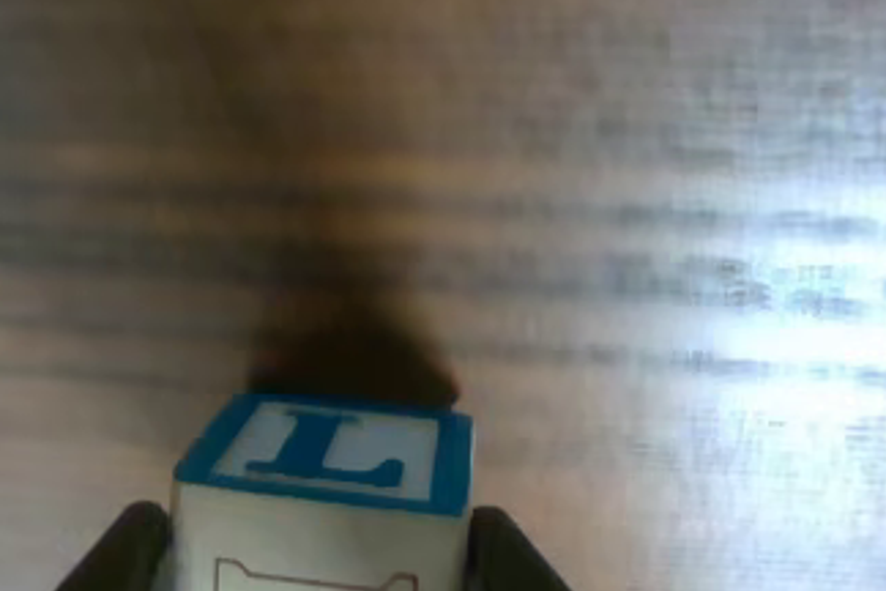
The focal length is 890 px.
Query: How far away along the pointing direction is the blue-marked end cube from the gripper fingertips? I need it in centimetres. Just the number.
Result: 0.6
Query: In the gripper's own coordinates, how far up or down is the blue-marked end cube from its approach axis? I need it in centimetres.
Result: up by 0.9
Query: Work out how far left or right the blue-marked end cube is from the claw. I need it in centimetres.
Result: right by 0.2
